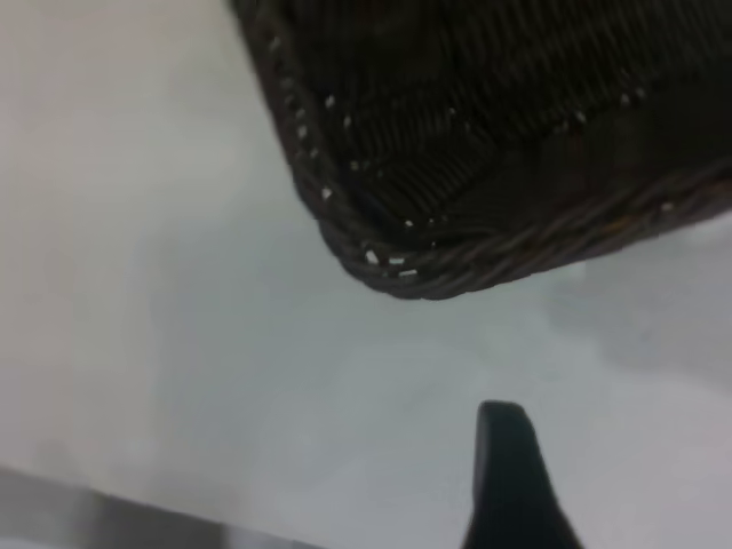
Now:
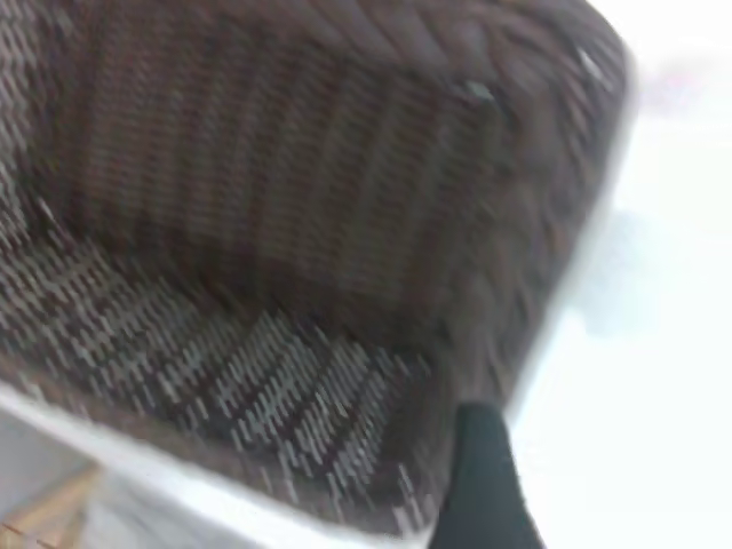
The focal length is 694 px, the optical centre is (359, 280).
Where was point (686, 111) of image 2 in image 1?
out of view
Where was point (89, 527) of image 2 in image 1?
out of view
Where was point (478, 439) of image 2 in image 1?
on the gripper
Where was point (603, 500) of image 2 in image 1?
out of view
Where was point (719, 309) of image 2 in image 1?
out of view
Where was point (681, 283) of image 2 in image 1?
out of view
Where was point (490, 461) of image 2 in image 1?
on the gripper
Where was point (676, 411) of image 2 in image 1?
out of view
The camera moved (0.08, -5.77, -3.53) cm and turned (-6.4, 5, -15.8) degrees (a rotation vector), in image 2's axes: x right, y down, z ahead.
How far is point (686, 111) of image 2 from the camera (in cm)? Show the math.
In image 1: out of view, so can't triangulate
Depth by eye ≈ 27.4 cm
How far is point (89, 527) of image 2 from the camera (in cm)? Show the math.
In image 1: out of view, so can't triangulate
Depth by eye ≈ 84.7 cm
